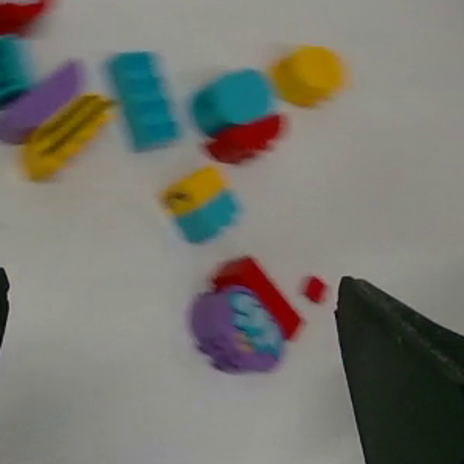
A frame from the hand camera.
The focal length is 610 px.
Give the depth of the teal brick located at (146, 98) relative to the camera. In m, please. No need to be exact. The camera is 0.40m from the teal brick located at (146, 98).
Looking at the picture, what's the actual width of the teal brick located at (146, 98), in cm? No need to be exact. About 3cm across.
